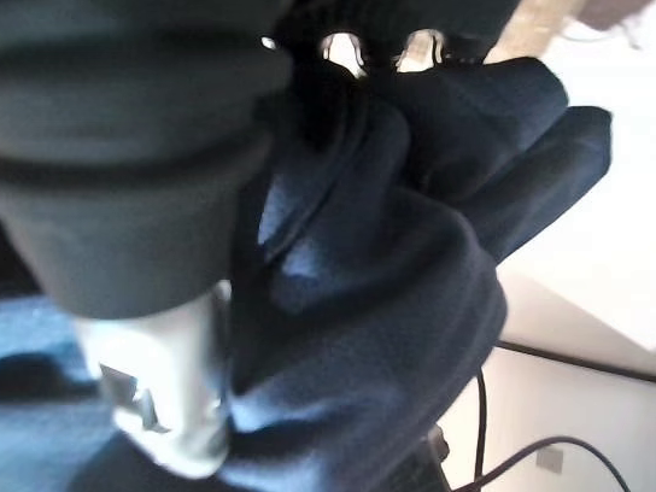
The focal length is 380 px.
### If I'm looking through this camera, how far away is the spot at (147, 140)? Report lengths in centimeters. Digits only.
5.5

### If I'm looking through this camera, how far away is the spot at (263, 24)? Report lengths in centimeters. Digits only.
6.2

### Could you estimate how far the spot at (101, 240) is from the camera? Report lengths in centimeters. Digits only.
6.3

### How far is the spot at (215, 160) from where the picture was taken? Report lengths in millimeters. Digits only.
62

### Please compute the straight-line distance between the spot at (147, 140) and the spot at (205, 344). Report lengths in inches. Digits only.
1.7

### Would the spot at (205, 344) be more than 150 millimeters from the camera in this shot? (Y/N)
N

